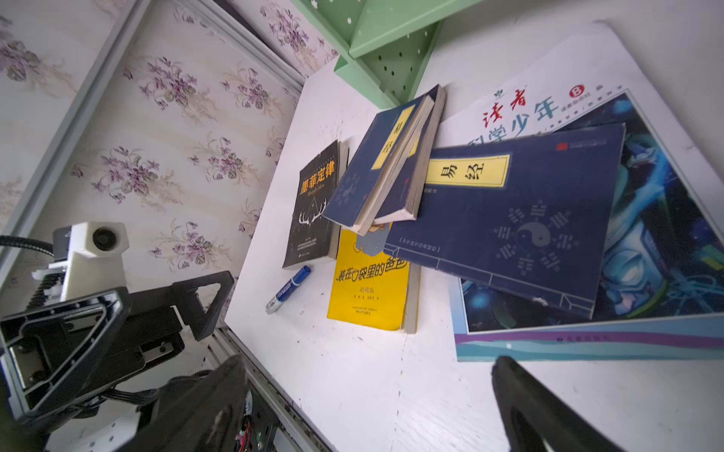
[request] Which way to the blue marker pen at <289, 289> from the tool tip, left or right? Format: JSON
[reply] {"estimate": "left"}
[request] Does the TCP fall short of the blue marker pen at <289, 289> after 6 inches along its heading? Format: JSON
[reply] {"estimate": true}
